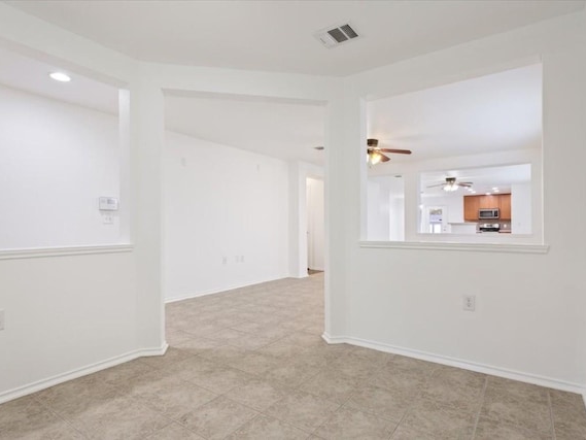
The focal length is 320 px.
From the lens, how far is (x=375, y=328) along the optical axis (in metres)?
2.91

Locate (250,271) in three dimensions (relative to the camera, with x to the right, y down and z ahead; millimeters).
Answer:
(-802, 977, 6094)

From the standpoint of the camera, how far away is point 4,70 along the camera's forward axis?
2.92 meters

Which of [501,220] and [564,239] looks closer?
[564,239]

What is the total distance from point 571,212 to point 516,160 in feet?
16.2

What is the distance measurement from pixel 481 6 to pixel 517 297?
6.50 feet

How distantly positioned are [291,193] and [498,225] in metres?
9.66

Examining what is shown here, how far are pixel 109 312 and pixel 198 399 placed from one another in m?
1.10

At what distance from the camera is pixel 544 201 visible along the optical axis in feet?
7.21

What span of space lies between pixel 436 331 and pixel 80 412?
8.29ft

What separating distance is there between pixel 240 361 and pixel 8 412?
1.43 metres

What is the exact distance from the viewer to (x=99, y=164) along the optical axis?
157 inches

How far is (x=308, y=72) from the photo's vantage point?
9.88ft

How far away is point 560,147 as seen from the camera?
2.13 meters

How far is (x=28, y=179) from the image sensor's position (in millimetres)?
3390

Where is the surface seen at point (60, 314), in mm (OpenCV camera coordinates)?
(-1675, 681, 2315)

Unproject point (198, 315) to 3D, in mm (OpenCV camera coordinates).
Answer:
(-1157, 1169, 3922)

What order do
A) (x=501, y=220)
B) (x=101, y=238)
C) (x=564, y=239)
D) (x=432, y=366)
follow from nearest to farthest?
(x=564, y=239) → (x=432, y=366) → (x=101, y=238) → (x=501, y=220)

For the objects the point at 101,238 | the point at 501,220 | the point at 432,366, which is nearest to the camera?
the point at 432,366

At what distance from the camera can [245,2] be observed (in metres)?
2.07

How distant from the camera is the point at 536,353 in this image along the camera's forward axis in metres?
2.20

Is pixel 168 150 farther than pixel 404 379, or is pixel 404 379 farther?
pixel 168 150

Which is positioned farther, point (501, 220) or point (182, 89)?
point (501, 220)
